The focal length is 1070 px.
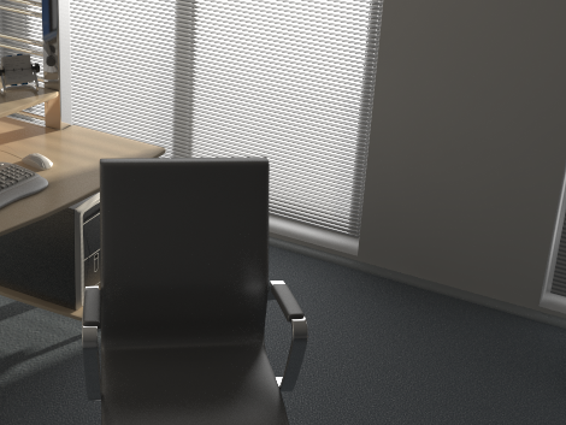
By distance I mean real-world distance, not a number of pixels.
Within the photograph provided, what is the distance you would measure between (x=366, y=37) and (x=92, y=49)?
4.37ft

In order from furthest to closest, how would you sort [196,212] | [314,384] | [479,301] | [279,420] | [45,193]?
[479,301]
[314,384]
[45,193]
[196,212]
[279,420]

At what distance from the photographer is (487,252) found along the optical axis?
14.4ft

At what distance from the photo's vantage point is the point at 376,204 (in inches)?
179

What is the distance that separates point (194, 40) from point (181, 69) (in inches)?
6.1

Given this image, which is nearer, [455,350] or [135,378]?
[135,378]

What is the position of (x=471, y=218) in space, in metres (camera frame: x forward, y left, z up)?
(4.37, -0.77, -0.02)

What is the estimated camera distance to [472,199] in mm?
4334

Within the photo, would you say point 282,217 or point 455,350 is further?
point 282,217

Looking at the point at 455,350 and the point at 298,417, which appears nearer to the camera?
the point at 298,417

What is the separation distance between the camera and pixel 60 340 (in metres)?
4.06

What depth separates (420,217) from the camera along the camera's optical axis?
14.7ft

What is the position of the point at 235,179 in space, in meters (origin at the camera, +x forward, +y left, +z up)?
(3.08, 0.14, 0.09)

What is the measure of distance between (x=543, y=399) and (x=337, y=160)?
134 cm

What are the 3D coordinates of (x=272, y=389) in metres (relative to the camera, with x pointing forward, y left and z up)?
(2.96, 0.03, -0.48)

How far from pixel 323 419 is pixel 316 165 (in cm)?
130

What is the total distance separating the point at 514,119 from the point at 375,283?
95 cm

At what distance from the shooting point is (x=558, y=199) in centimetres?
418

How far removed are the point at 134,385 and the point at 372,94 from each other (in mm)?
1907

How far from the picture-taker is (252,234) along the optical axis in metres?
3.11

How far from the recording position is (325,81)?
4.50 meters

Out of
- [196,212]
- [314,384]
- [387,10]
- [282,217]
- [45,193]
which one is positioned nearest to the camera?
[196,212]

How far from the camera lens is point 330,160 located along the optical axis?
462cm
